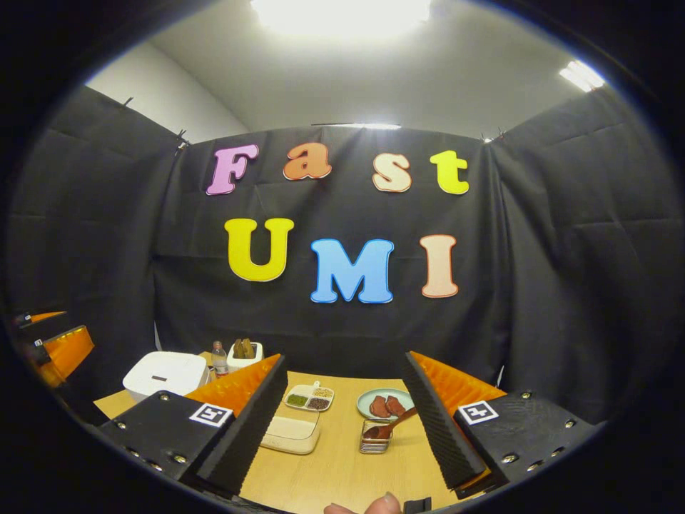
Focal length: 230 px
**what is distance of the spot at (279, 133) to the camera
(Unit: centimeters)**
107.1

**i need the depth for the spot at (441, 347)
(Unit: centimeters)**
84.3

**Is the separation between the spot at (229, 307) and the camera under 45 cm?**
No.

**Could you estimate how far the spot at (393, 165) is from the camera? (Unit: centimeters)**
101.6

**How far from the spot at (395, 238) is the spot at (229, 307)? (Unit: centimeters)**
81.1

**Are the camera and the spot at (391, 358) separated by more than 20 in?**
Yes.

